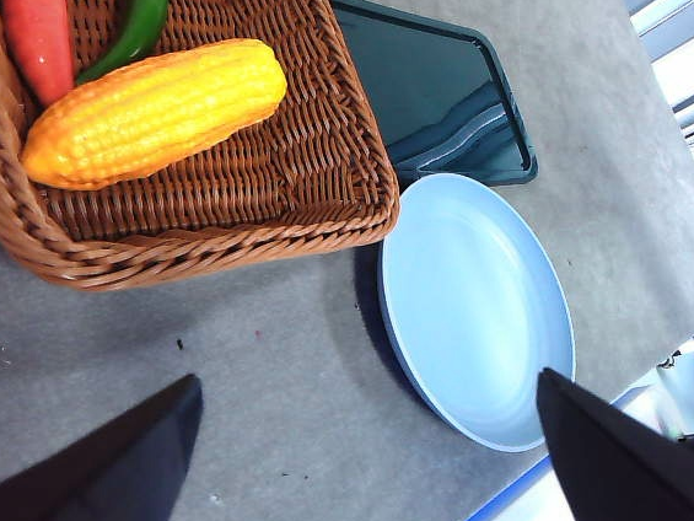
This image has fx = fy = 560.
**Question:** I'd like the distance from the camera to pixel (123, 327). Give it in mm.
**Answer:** About 266 millimetres from the camera.

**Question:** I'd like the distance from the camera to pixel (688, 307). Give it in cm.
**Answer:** Close to 66.2 centimetres.

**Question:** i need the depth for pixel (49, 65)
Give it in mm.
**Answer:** Pixel (49, 65) sits about 251 millimetres away.

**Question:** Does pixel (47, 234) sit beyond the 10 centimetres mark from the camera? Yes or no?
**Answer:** Yes

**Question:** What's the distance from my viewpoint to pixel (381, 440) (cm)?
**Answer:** I'd estimate 32.9 centimetres.

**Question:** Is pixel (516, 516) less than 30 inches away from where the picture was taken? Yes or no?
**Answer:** Yes

